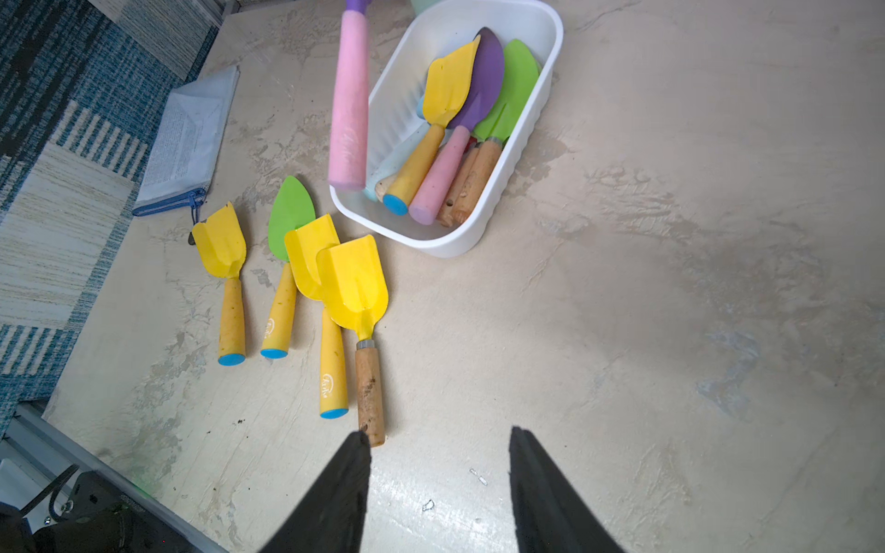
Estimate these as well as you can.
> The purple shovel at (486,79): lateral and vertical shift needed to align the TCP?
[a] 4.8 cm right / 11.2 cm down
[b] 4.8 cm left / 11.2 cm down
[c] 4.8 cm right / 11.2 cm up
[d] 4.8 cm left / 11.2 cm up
c
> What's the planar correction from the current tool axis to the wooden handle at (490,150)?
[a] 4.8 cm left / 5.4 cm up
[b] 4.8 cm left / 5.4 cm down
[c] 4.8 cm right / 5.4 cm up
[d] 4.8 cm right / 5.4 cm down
c
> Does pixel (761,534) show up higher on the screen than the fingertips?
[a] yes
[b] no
b
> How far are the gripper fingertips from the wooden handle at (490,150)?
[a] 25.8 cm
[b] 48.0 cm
a
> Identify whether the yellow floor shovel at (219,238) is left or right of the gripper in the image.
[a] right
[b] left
b
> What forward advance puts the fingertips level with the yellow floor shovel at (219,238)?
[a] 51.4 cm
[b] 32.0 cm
b
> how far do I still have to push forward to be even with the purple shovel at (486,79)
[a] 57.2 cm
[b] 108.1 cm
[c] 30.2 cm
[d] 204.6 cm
c
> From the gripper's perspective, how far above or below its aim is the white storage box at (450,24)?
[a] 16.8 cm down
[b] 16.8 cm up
b
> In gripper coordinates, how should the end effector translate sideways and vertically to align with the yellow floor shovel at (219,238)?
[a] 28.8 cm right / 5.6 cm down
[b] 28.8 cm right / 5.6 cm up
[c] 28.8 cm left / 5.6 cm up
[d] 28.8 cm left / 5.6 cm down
d
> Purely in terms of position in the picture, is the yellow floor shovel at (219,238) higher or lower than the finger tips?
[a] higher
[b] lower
a
